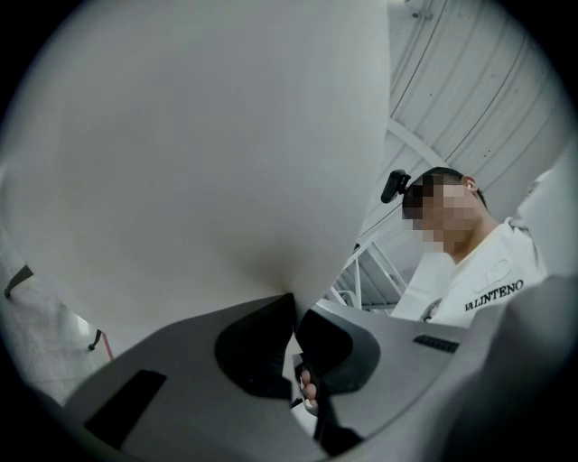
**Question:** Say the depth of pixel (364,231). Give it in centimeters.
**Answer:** 233.1 centimeters

